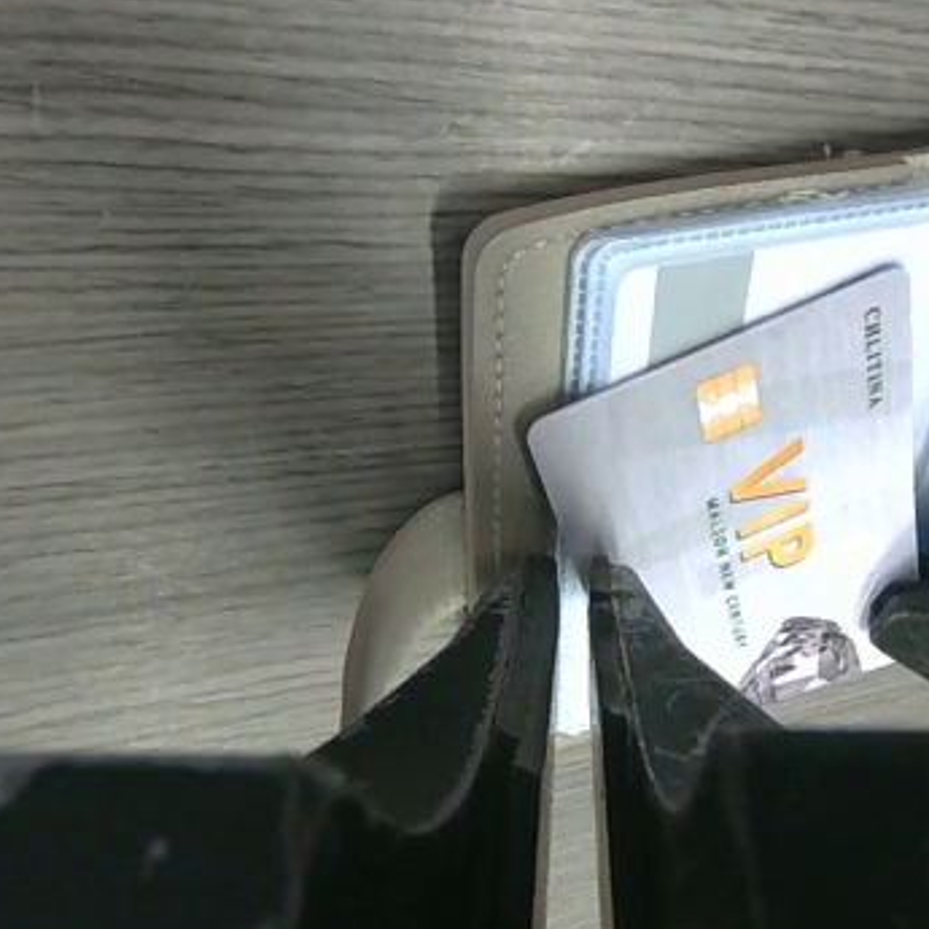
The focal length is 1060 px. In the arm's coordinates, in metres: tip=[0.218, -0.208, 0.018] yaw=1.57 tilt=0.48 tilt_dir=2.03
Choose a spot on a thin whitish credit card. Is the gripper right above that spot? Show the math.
Thin whitish credit card: pixel (741, 472)
Going straight down, the gripper lands at: (546, 545)
Error right in the image ≈ 0.028 m
Error up in the image ≈ 0.010 m
Image right, in the arm's axes = (cos(yaw), sin(yaw)) = (cos(1.57), sin(1.57)) = (0.001, 1.000)
Image up, in the arm's axes = (-sin(yaw), cos(yaw)) = (-1.000, 0.001)
Move = error right × image right + error up × image up = 0.028 × (0.001, 1.000) + 0.010 × (-1.000, 0.001) = (-0.010, 0.028) m
New position = tip + move = (0.218, -0.208) + (-0.010, 0.028) = (0.208, -0.180) m
Length of the move = √((-0.010)² + 0.028²) = 0.030 m
Lined up (within 0.02 m)? 0.030 ≥ 0.02, so no
